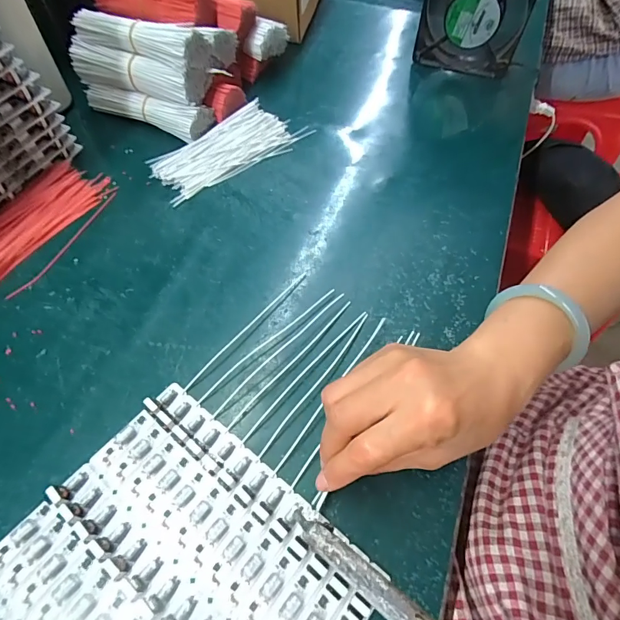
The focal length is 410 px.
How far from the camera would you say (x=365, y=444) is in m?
0.22

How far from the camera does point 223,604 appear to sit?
231mm

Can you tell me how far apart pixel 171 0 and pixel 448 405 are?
51.3cm

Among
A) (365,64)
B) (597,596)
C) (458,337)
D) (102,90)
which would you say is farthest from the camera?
(365,64)

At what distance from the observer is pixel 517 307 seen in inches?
11.26

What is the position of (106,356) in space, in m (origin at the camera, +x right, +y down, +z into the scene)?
(-0.158, 0.036, 0.317)

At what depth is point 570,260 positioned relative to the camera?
0.32 metres

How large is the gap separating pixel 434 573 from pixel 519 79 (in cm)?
55.5

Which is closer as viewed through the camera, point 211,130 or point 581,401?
point 581,401

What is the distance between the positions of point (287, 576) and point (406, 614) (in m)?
0.09

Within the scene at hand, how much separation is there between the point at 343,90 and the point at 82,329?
1.350ft

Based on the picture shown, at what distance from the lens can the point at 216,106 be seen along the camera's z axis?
0.46 m

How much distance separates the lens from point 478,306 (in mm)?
338

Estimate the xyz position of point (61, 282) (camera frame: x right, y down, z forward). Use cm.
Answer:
(-21.6, -2.4, 35.5)

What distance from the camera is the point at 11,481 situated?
266 millimetres

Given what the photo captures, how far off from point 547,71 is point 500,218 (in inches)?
27.25

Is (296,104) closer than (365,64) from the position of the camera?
Yes

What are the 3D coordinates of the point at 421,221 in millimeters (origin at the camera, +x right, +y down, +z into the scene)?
(107, -85, 392)

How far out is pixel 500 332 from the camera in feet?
0.90

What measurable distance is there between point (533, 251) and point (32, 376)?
68.6 centimetres

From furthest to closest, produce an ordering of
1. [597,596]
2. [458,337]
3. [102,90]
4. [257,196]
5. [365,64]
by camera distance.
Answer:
[365,64] → [102,90] → [257,196] → [458,337] → [597,596]

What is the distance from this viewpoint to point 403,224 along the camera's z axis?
391 mm

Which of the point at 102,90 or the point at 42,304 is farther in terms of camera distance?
the point at 102,90
